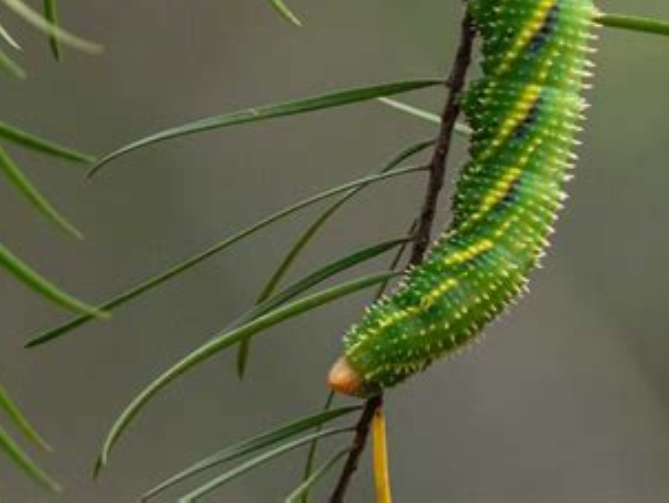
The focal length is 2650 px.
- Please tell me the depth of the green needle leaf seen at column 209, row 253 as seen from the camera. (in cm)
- 31.9 cm
